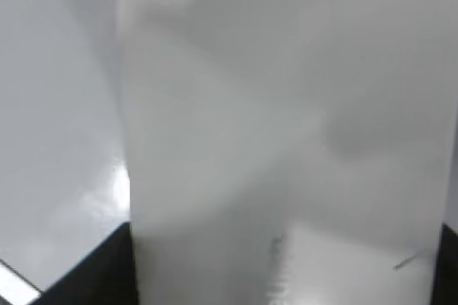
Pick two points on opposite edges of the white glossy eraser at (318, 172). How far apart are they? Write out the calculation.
Actual size: about 6.0 cm
Endpoints: (129, 172), (449, 172)
Size in pixels = 449 - 129 = 320 px
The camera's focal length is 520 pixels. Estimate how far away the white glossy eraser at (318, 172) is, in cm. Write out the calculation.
Depth = focal length * actual size / size in pixels = 520 * 6.0 / 320 = 9.8 cm
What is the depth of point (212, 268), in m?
0.103
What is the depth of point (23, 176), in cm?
14.4
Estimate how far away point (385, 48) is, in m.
0.089
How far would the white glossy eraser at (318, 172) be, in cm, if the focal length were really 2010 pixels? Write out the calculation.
Depth = focal length * actual size / size in pixels = 2010 * 6.0 / 320 = 37.7 cm
